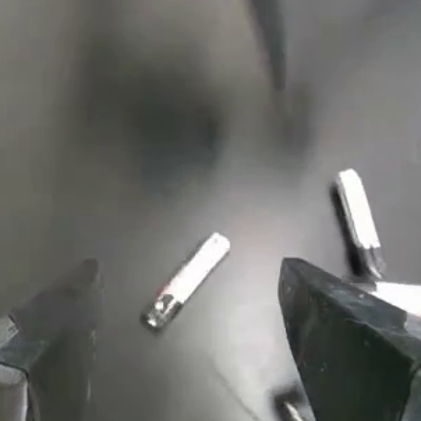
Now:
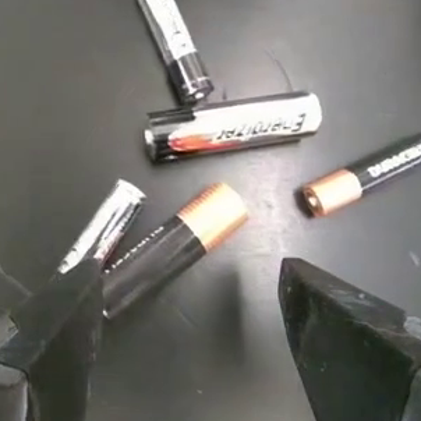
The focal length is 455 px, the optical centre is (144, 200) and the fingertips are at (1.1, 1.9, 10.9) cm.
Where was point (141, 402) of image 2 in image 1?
out of view
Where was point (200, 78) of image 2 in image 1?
[380, 262]
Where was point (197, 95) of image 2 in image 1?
[377, 275]
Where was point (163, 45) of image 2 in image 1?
[355, 232]
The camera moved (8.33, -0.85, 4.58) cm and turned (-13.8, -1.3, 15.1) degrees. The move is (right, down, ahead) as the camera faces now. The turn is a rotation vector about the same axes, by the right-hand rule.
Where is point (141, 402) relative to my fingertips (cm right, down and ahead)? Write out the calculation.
Same point in image 1: out of view, so can't triangulate
Estimated depth ≈ 13.0 cm
Right of the camera = (x - centre x) · depth / focal length = (141 - 144) · 13.0 / 455 = -0.1 cm
Down from the camera = (y - centre y) · depth / focal length = (402 - 200) · 13.0 / 455 = 5.8 cm
From the fingertips = (right, down, depth) - fingertips = (-0.1, 5.8, 13.0) - (1.1, 1.9, 10.9) = (-1.2, 3.9, 2.1) cm
Between the fingers? no
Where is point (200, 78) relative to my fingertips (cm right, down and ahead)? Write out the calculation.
Same point in image 1: (380, 262)
Lens distortion: small
Corrected for the turn = (380, 262) rotated by (13.8, 1.3, -15.1) degrees = (390, 86)
Parallax in x = 390 - 200 = 190 px
Pixels from centre = 390 - 144 = 246 px
Depth = (focal length · move right - pixels from centre · move ahead) / parallax = (455 · 8.33 - 246 · 4.58) / 190 = (3790.15 - 1126.68) / 190 = 2663.47 / 190 = 14.0 cm
Right of the camera = (x - centre x) · depth / focal length = (200 - 144) · 14.0 / 455 = 1.7 cm
Down from the camera = (y - centre y) · depth / focal length = (78 - 200) · 14.0 / 455 = -3.8 cm
From the fingertips = (right, down, depth) - fingertips = (1.7, -3.8, 14.0) - (1.1, 1.9, 10.9) = (0.6, -5.7, 3.1) cm
Between the fingers? no
